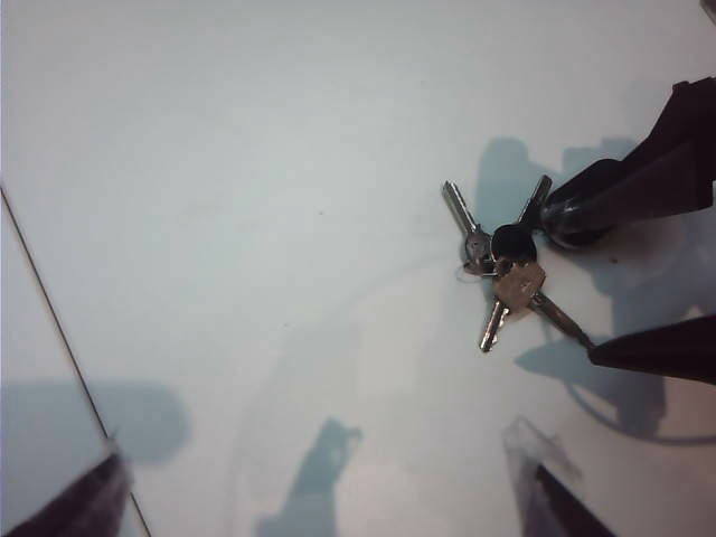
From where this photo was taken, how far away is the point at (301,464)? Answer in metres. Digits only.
0.212
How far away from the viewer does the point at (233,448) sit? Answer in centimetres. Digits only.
20.8
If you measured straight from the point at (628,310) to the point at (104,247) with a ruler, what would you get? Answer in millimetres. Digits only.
261
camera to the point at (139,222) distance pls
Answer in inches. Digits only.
9.0
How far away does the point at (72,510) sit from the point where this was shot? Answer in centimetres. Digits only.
7.9
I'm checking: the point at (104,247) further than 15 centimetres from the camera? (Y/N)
Y
